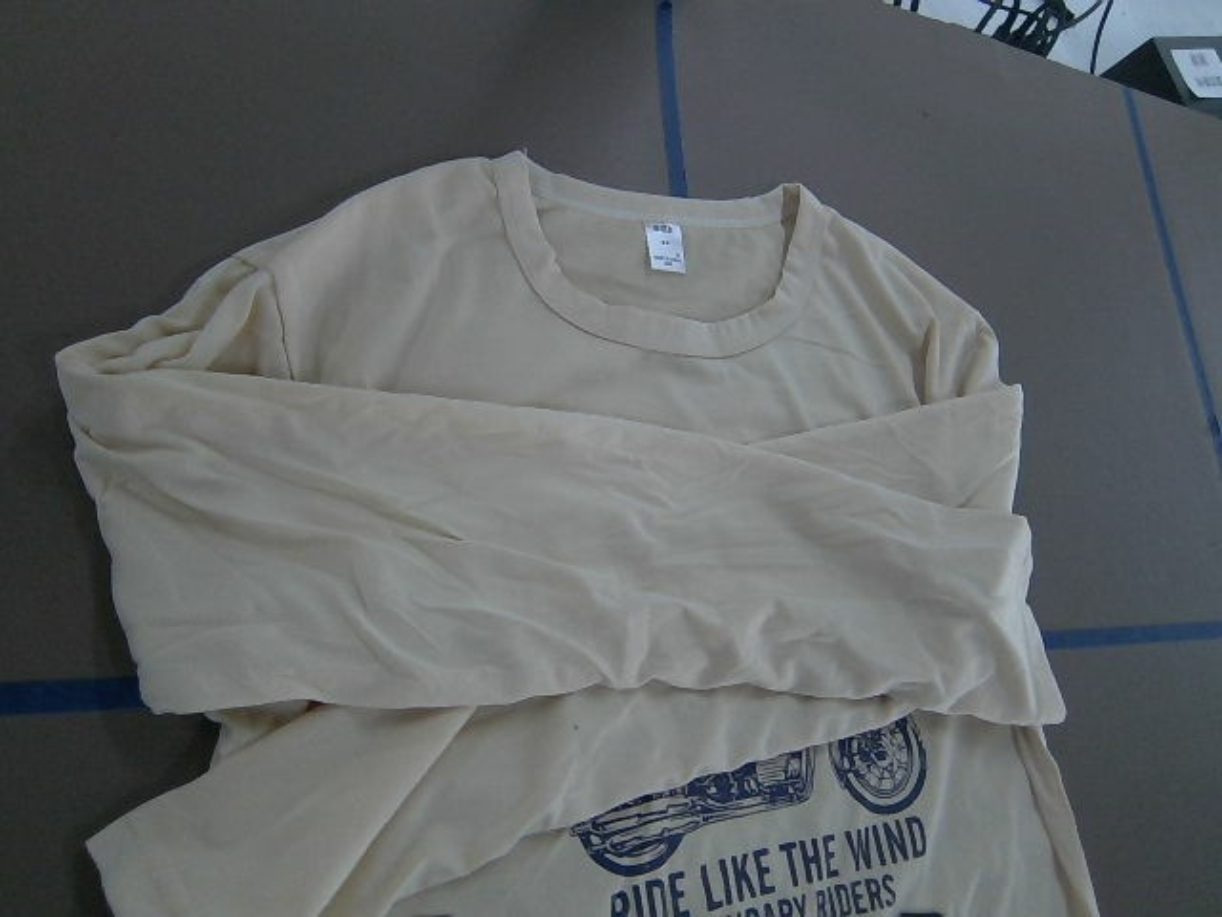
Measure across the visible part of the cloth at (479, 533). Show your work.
True size ≈ 39.6 cm
Opposite edges: (104, 536), (1028, 531)
Size in pixels = sqrt((1028 - 104)^2 + (536 - 531)^2) = 924 px
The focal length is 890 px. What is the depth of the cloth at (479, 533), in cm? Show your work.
Distance from the camera = focal length * true size / size in pixels = 890 * 39.6 / 924 = 38.1 cm
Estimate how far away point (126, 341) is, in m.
0.308
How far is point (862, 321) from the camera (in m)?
0.473
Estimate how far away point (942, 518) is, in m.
0.431
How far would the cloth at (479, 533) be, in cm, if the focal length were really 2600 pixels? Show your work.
Distance from the camera = focal length * true size / size in pixels = 2600 * 39.6 / 924 = 111.4 cm
